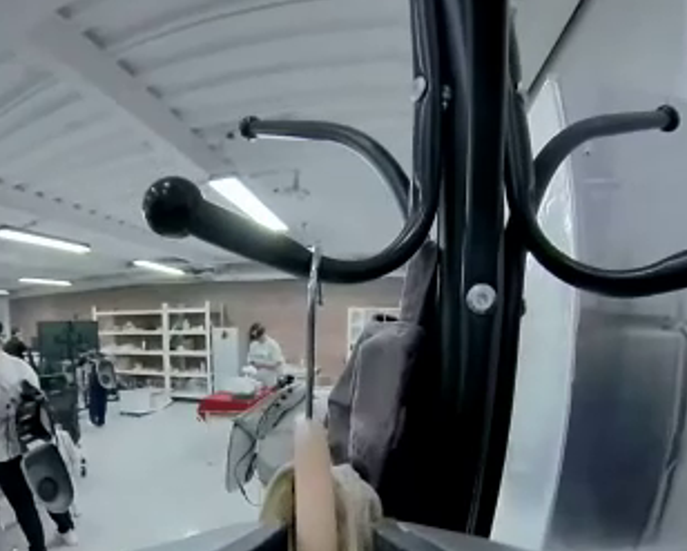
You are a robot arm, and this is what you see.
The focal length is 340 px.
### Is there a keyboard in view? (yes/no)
no

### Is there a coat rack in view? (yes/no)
yes

